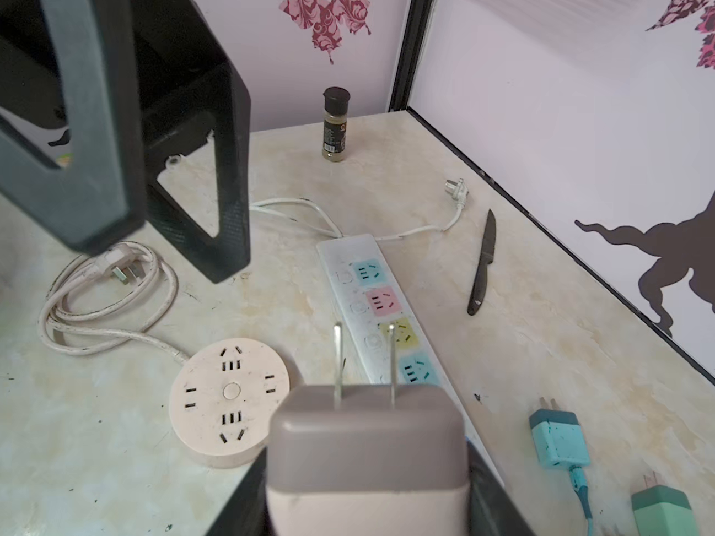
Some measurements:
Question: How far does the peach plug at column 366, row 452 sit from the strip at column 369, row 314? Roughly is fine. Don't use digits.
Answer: Three hundred thirty-one millimetres.

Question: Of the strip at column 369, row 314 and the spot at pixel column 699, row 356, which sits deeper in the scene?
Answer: The spot at pixel column 699, row 356.

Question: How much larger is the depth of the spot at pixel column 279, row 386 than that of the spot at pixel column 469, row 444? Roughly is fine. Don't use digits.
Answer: Two hundred fifty-five millimetres.

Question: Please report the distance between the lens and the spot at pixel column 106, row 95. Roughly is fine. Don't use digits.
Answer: Seventy-six millimetres.

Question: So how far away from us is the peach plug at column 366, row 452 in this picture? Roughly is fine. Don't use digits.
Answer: Seventy-six millimetres.

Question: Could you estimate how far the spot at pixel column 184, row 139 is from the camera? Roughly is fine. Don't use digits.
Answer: One hundred fifty-five millimetres.

